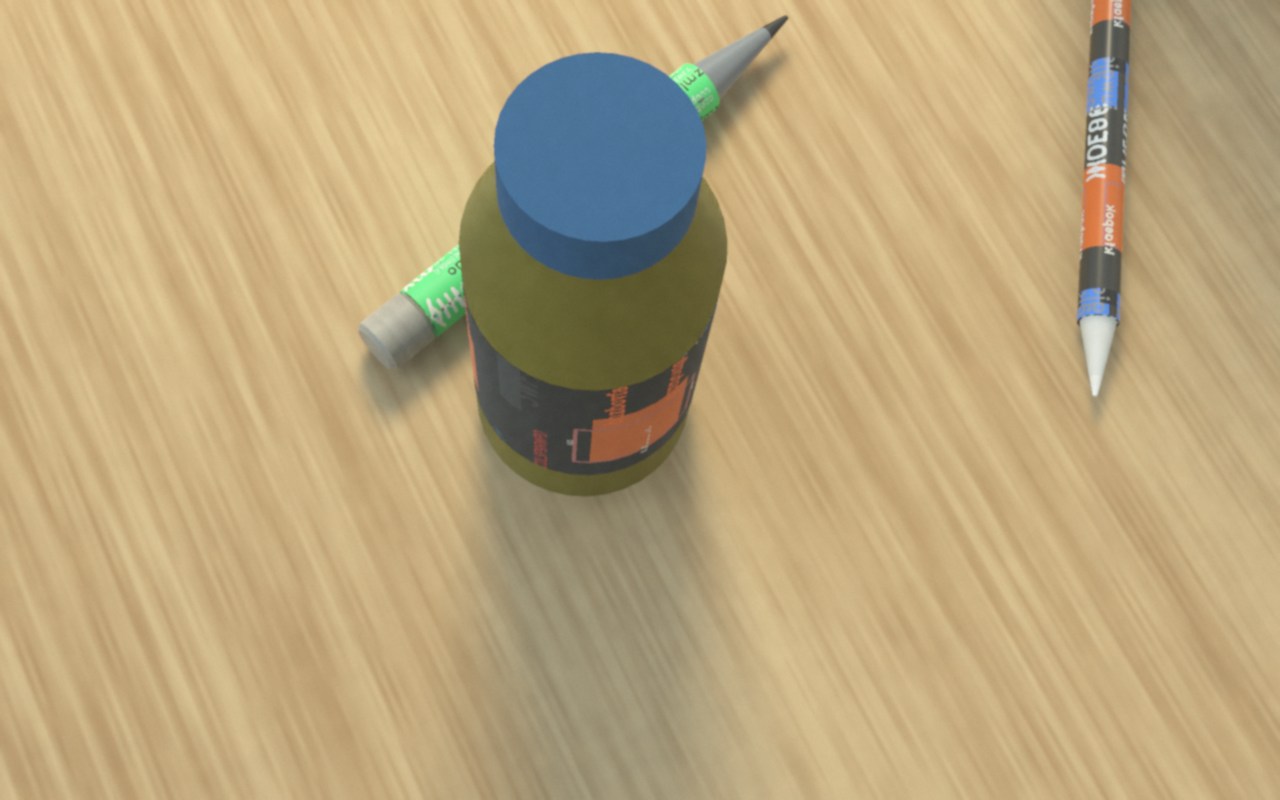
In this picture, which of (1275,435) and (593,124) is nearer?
(593,124)

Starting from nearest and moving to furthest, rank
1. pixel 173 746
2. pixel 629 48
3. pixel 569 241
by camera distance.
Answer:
pixel 569 241, pixel 173 746, pixel 629 48

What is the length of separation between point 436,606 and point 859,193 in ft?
0.412

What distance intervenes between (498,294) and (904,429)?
112mm

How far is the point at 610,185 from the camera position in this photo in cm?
22.1

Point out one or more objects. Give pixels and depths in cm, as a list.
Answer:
- bottle (591, 273): 22.9 cm

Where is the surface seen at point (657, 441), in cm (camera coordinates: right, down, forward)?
(0.3, 0.8, 29.7)

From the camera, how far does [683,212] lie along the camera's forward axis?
0.223 meters

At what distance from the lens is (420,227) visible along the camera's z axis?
0.332 m

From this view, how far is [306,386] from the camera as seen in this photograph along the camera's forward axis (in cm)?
31.9

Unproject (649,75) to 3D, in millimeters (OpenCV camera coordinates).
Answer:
(1, -47, 228)

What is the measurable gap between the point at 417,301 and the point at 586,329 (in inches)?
3.25

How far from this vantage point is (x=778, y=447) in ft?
1.052

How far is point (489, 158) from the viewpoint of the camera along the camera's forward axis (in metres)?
0.339

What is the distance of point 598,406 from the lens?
26.4 cm

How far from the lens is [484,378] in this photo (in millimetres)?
279

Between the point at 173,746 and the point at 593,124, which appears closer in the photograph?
the point at 593,124
